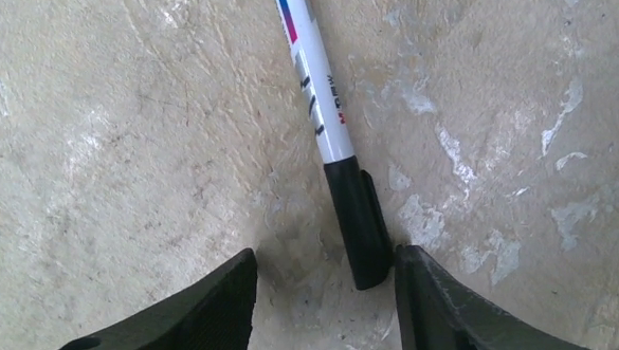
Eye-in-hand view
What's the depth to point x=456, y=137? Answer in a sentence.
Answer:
The camera is 14.3 centimeters from point x=456, y=137.
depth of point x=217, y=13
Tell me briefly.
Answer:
14.3 centimeters, roughly.
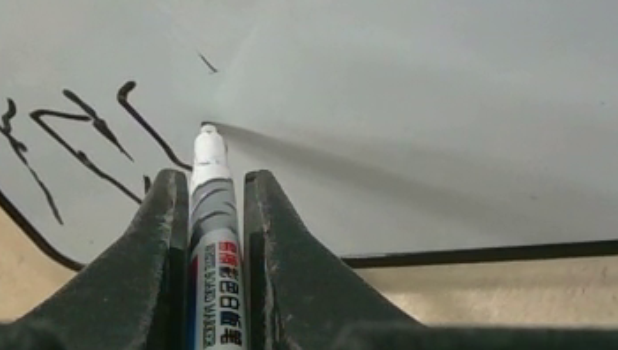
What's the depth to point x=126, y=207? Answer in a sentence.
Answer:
The camera is 23.5 centimeters from point x=126, y=207.
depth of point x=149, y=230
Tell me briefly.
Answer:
12.6 centimeters, roughly.
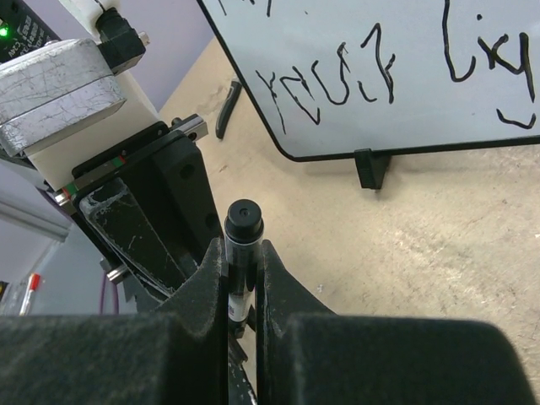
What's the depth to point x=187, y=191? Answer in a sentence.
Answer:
The camera is 17.3 centimeters from point x=187, y=191.
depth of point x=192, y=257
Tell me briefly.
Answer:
19.0 centimeters, roughly.
